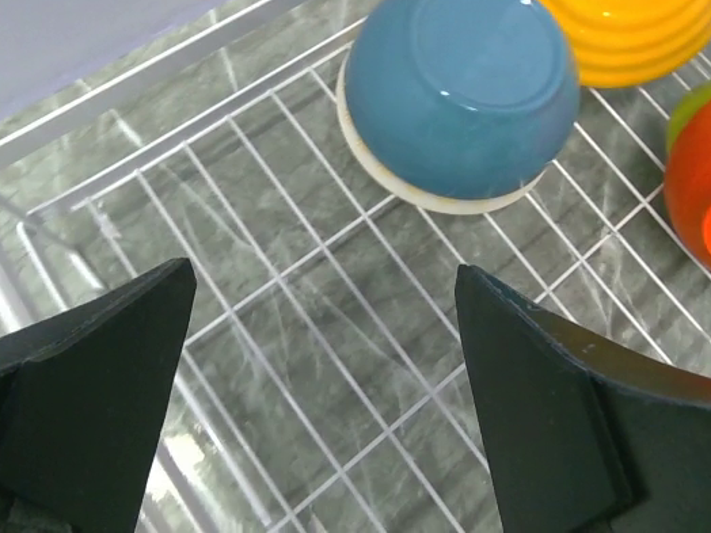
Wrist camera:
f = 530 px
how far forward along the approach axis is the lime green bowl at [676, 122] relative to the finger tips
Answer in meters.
0.14 m

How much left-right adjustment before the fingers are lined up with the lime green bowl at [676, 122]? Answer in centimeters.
19 cm right

